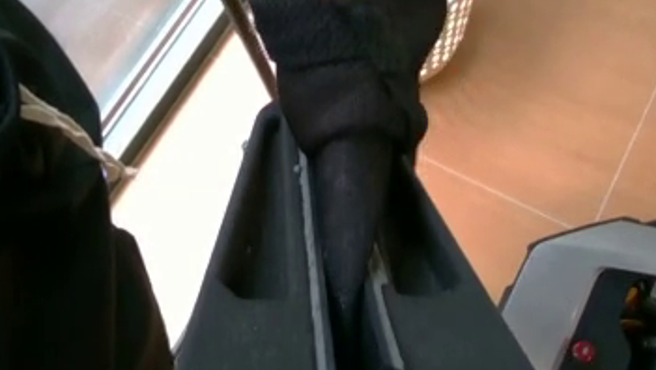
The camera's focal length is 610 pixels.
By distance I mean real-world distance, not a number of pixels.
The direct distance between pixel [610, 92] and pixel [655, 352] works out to 2.0 ft.
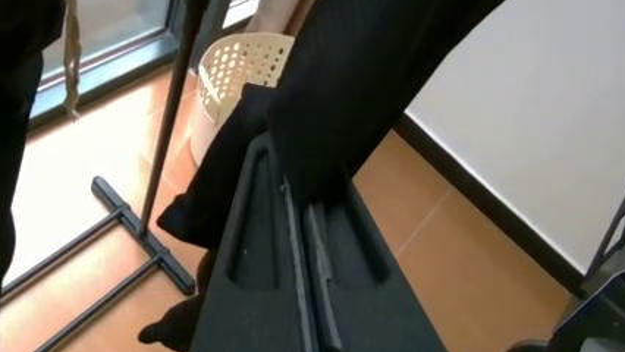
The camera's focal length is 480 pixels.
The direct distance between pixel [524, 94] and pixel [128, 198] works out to 3.8 ft.
